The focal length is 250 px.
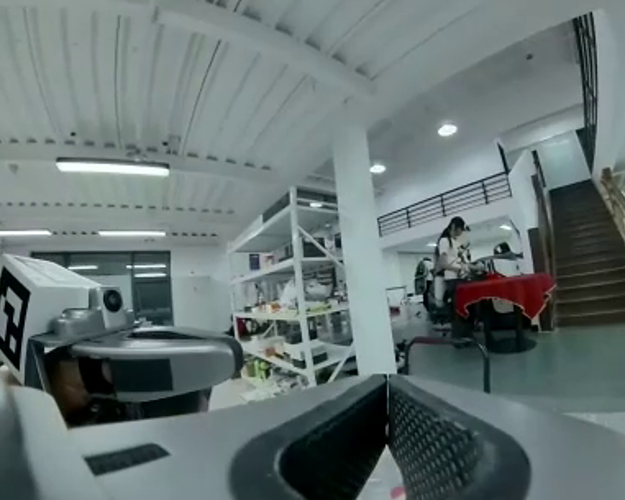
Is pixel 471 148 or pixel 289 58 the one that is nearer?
pixel 289 58

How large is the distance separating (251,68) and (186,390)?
2256 mm

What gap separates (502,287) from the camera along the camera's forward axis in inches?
67.32

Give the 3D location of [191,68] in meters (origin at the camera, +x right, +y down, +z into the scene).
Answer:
(-1.013, -1.363, 1.688)

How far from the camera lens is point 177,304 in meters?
5.71

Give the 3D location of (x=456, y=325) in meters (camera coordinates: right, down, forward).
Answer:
(1.572, 0.867, 2.367)

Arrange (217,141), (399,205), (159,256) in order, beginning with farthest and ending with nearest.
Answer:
1. (399,205)
2. (159,256)
3. (217,141)

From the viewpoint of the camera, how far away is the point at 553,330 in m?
1.87

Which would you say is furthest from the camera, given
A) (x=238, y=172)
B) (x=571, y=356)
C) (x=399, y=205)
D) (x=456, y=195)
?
(x=399, y=205)

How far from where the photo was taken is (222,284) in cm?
626.7

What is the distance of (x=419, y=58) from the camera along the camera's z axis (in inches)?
58.53

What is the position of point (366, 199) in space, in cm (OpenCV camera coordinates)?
(45.2, -44.3, 208.3)

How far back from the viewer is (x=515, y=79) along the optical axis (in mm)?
4052

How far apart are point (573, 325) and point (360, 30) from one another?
143.63 inches

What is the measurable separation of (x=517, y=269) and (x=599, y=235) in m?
1.91

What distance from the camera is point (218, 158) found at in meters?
3.06

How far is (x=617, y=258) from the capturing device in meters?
1.73

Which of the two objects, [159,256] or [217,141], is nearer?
[217,141]

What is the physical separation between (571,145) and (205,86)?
29.448ft

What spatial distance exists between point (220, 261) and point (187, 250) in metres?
0.83

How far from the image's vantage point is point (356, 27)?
54.27 inches

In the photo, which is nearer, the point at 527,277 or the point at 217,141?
the point at 527,277

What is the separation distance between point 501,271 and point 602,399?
2.29m
